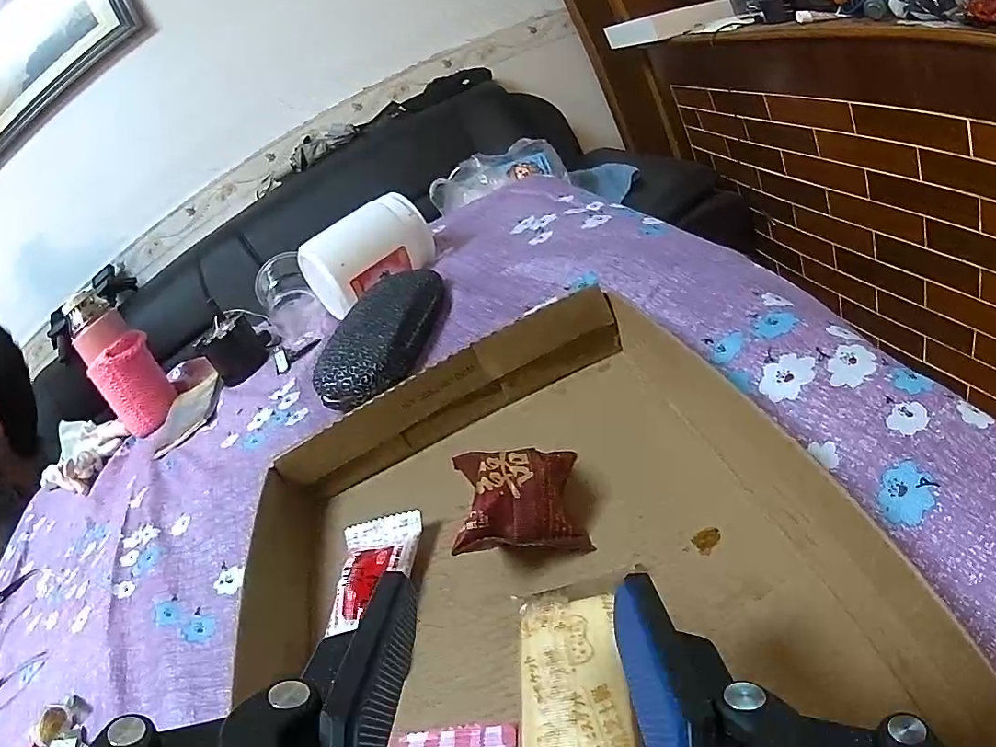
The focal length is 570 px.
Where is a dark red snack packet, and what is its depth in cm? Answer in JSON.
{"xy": [517, 487], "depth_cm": 20.9}
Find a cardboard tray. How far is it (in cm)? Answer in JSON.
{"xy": [807, 599], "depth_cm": 15.9}
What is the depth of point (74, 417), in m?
1.35
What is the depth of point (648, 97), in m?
1.35
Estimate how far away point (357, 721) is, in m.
0.07
